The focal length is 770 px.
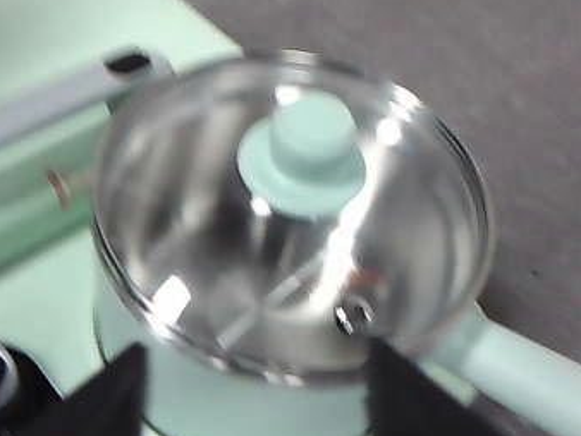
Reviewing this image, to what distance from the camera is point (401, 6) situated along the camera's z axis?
634mm

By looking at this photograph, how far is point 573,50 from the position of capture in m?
0.63

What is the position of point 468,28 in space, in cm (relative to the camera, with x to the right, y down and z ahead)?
(14.4, -15.4, 62.9)

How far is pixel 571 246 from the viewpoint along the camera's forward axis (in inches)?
19.85

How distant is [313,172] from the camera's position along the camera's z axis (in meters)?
0.28

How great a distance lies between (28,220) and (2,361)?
0.07 meters

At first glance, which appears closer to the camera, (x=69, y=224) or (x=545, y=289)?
(x=69, y=224)

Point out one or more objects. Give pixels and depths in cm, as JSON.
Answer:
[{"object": "steamer", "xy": [224, 407], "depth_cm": 28.7}]

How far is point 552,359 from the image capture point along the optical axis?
12.18 inches

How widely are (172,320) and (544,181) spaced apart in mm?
342

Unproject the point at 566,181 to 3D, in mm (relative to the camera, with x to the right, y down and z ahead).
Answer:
(188, -26, 540)

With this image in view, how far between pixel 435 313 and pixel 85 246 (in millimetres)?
179

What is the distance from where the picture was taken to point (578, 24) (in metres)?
0.65

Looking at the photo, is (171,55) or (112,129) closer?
(112,129)

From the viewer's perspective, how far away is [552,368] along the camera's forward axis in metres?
0.31

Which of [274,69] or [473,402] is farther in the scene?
[473,402]

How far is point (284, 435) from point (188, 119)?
0.456 feet

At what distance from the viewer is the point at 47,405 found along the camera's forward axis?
0.33m
